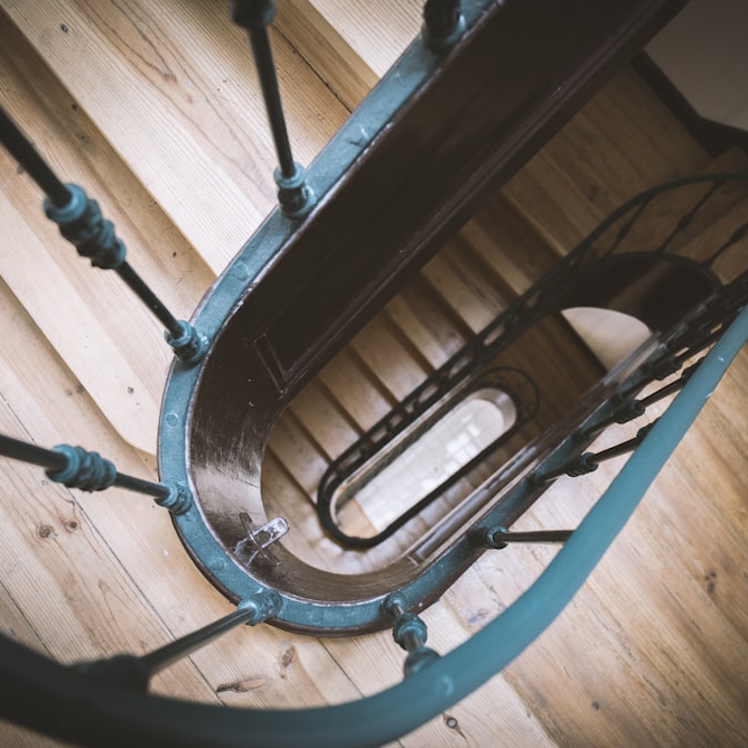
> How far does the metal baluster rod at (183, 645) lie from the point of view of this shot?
95.5 cm
